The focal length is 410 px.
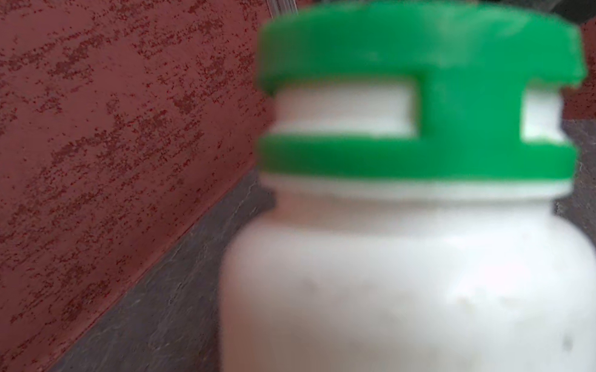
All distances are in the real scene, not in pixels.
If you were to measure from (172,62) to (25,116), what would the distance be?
0.17 meters

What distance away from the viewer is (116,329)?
448 millimetres

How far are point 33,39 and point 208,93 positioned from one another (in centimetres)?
20.3

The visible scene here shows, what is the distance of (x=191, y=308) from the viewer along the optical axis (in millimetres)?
439

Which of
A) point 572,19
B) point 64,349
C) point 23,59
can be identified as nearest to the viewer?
point 572,19

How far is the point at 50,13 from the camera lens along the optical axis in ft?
1.50

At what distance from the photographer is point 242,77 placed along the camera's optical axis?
67.2 centimetres

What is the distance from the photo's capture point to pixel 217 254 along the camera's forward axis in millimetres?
501

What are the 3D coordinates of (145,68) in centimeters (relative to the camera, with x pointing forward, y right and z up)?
(53.9, -16.2, 12.2)

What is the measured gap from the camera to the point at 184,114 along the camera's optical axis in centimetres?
58.4

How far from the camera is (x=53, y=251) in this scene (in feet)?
1.52

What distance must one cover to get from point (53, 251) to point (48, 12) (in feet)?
0.68

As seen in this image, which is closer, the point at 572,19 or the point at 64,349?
the point at 572,19

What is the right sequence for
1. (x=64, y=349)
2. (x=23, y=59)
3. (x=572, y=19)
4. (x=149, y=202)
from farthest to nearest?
1. (x=149, y=202)
2. (x=64, y=349)
3. (x=23, y=59)
4. (x=572, y=19)

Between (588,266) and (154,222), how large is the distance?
545mm

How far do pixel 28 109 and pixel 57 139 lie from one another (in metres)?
0.03

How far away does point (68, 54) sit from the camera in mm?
470

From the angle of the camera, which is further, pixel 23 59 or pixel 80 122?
pixel 80 122

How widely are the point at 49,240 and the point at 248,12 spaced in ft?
1.31

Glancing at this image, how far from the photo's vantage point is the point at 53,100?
0.46m

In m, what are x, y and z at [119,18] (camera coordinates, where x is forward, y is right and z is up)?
(0.512, -0.177, 0.163)

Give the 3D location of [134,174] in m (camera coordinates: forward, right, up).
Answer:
(0.530, -0.174, 0.010)

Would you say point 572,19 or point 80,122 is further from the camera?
point 80,122
